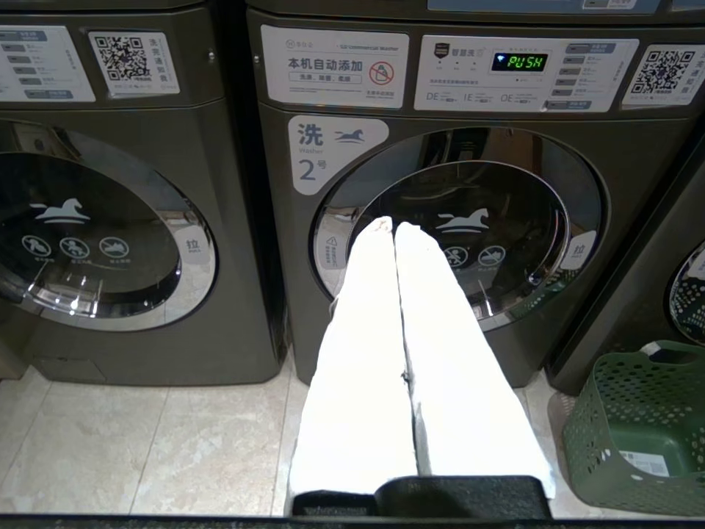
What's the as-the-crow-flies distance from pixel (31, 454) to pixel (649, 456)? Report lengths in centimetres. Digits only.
158.3

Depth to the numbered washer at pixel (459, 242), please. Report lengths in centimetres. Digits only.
92.2

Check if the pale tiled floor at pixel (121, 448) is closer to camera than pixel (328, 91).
Nope

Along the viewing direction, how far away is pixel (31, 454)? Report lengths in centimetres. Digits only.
123.1

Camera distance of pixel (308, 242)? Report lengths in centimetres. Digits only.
91.9

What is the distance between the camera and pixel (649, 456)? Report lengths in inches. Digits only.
48.4

